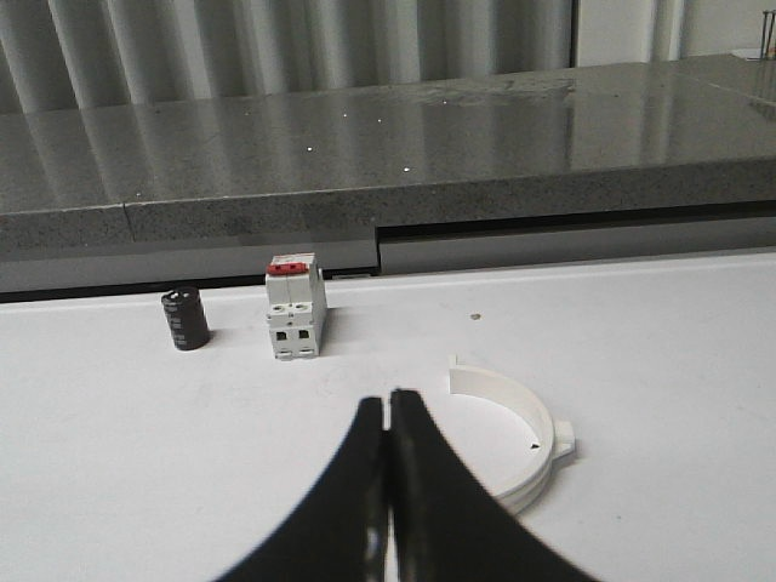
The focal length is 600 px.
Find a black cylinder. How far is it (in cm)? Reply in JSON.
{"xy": [186, 320], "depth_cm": 49.2}
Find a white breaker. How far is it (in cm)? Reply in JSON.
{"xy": [294, 307], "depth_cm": 46.4}
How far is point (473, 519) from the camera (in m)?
0.072
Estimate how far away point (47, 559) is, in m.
0.324
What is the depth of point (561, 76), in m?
0.996
